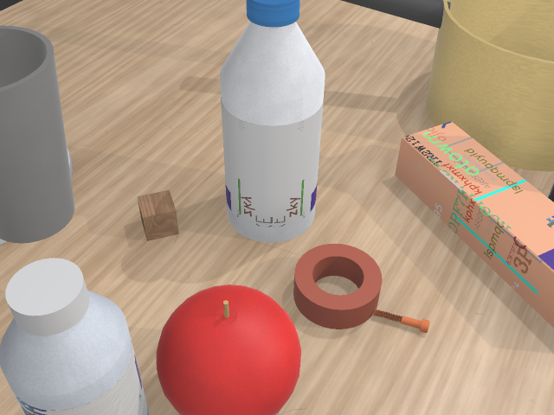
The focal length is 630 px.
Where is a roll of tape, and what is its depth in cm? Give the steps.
Pixel: (331, 305)
Edge pixels: (293, 286), (380, 286)
Span in pixels = 380 - 293 = 87 px
Physical span: about 5.3 cm
Depth = focal length * physical span / span in pixels = 630 * 5.3 / 87 = 38.4 cm
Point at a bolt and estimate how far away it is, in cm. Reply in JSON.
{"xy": [404, 320], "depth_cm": 38.1}
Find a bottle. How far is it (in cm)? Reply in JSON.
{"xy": [67, 346], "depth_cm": 25.3}
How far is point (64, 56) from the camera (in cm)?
62.0
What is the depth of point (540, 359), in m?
0.369
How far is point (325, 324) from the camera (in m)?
0.381
